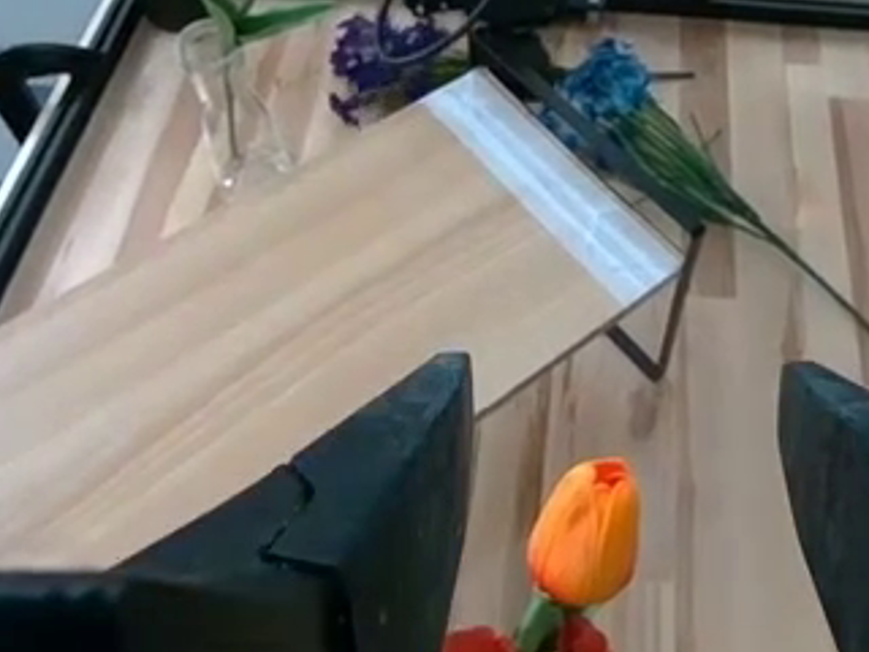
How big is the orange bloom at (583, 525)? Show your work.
True size ~ 4.7 cm
Edges: (579, 607), (587, 463)
Apparent size = sqrt((587 - 579)**2 + (607 - 463)**2) = 144 px
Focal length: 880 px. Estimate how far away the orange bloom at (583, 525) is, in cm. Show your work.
Depth = focal length * true size / apparent size = 880 * 4.7 / 144 = 28.7 cm
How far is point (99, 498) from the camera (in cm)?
41.4
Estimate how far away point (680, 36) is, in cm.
81.2
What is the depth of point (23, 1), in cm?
201.1
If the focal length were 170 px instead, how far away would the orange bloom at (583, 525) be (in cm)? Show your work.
Depth = focal length * true size / apparent size = 170 * 4.7 / 144 = 5.5 cm
